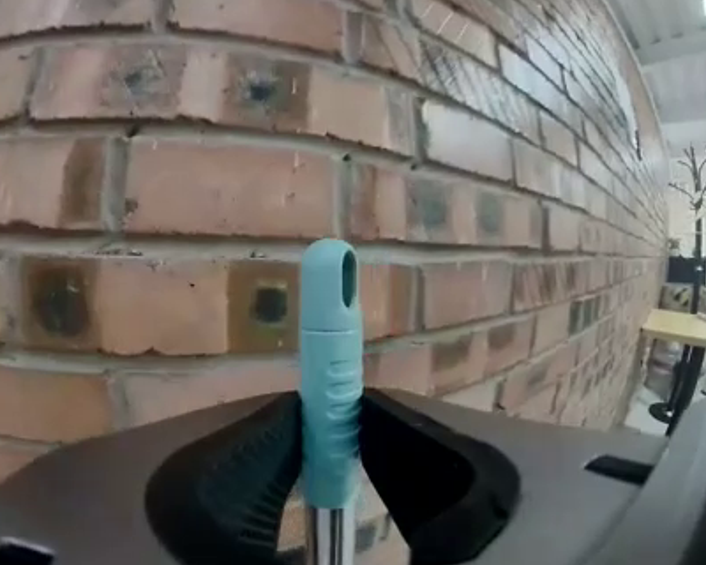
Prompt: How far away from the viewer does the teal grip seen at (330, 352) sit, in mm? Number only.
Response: 94

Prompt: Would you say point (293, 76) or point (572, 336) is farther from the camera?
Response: point (572, 336)

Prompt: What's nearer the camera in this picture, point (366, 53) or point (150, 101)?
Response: point (150, 101)

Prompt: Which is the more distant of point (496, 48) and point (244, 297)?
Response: point (496, 48)

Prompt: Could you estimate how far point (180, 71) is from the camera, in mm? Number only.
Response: 98

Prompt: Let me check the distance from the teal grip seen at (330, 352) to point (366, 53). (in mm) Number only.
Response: 188

